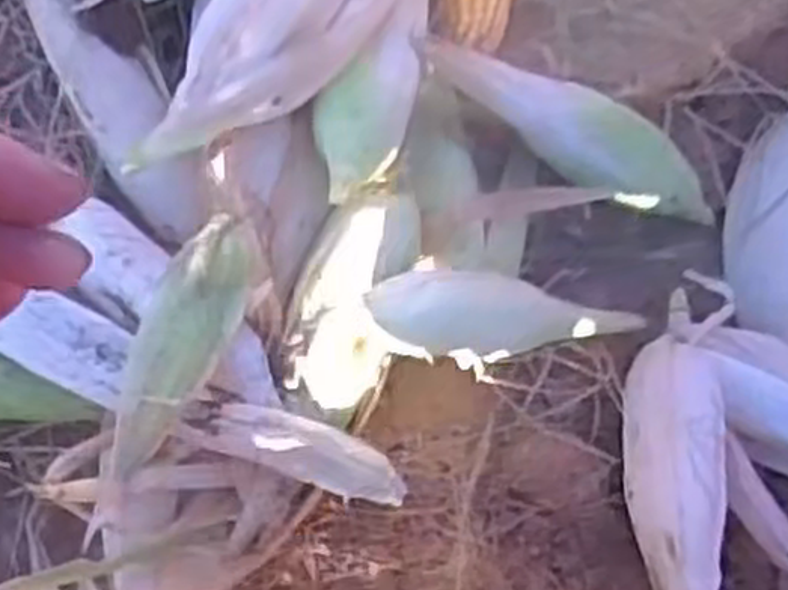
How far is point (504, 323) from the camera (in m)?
0.682
